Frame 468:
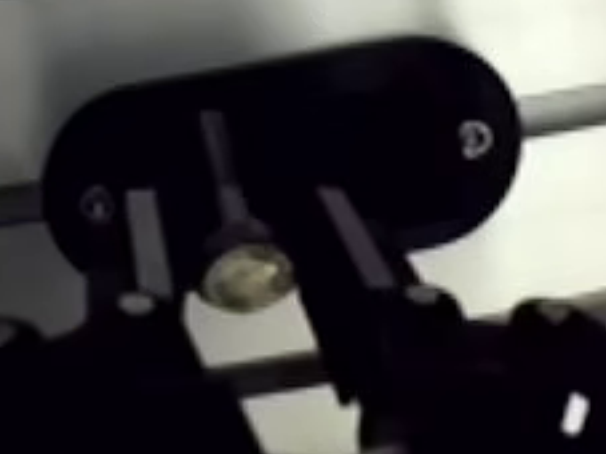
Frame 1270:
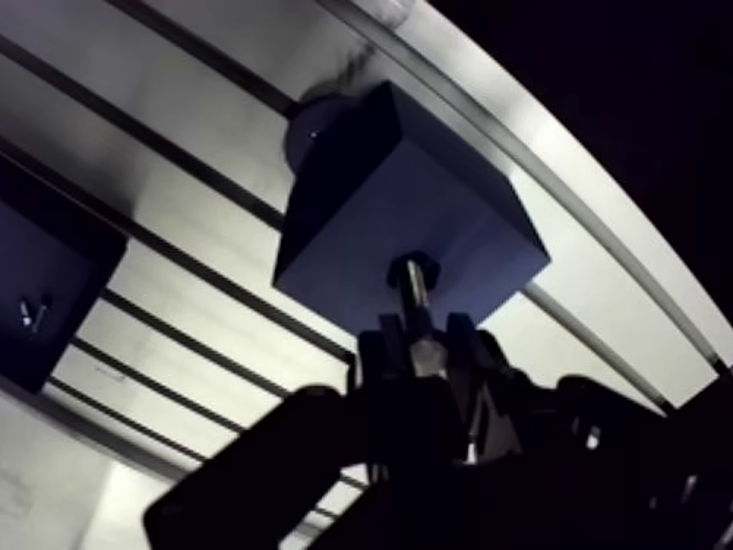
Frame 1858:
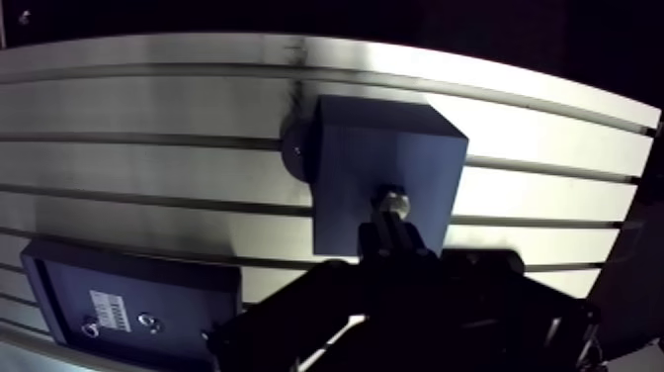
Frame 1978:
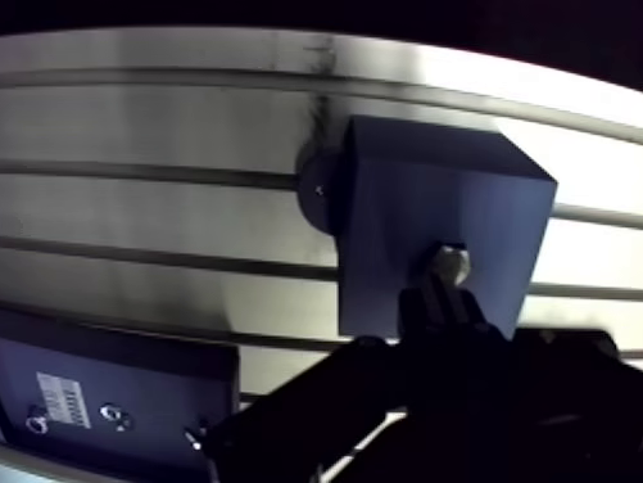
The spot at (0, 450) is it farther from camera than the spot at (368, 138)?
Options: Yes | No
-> Yes
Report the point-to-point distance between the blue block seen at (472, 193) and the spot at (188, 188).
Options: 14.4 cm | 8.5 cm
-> 14.4 cm
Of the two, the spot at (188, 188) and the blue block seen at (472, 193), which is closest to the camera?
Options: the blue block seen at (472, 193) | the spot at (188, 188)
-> the blue block seen at (472, 193)
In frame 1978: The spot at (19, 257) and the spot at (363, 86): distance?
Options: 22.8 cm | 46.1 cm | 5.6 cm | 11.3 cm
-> 22.8 cm
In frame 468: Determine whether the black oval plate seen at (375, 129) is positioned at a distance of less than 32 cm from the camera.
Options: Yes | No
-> Yes
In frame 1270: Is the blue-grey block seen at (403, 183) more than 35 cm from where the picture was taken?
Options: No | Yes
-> No
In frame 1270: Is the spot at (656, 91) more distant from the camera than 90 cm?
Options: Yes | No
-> Yes
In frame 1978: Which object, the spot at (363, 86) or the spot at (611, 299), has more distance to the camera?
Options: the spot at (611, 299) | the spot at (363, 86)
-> the spot at (611, 299)
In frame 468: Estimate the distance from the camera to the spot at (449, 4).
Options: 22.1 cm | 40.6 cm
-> 22.1 cm
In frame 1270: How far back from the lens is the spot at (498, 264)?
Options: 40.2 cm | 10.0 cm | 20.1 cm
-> 20.1 cm
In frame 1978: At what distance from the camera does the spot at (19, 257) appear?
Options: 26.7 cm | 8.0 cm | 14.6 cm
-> 26.7 cm
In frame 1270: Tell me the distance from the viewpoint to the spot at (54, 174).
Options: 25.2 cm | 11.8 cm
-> 25.2 cm
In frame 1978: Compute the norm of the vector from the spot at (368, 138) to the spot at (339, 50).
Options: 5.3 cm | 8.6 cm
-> 5.3 cm
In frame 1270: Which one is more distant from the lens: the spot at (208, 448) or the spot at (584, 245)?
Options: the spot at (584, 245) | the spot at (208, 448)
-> the spot at (208, 448)
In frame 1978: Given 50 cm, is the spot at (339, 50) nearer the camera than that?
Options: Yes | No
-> Yes
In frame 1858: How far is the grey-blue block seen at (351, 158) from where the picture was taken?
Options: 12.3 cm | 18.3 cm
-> 18.3 cm
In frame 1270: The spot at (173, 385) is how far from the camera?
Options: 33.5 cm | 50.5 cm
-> 33.5 cm
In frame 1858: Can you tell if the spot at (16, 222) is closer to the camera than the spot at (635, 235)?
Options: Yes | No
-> Yes
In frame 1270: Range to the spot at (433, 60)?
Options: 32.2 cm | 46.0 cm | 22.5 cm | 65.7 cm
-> 22.5 cm
